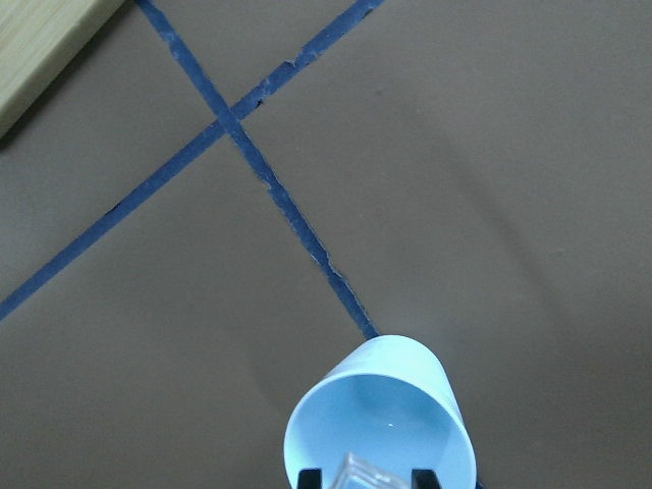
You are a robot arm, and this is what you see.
the point at (530, 155) range from camera: 0.24 m
the point at (590, 401) camera distance: 0.25 m
Distance (the point at (504, 292), the point at (371, 266)): 0.07 m
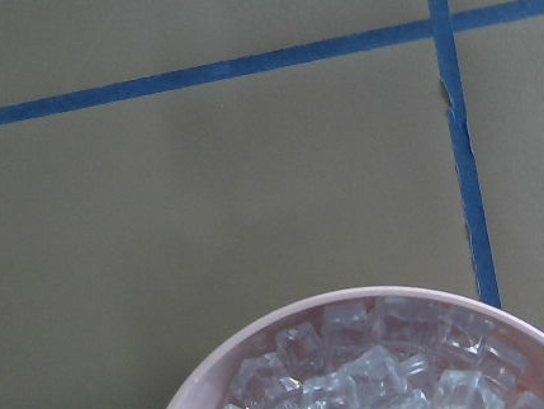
the point at (1, 388) range from camera: 0.35 m
the point at (378, 295) camera distance: 0.22 m
Distance (the point at (341, 358), the point at (88, 396)): 0.16 m
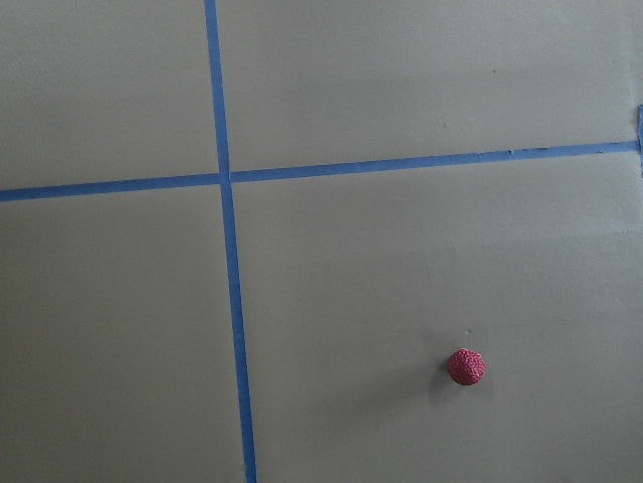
the point at (315, 25) range from camera: 0.43 m
the point at (243, 405) camera distance: 0.40 m
Distance (the point at (315, 25), the point at (9, 144)): 0.29 m
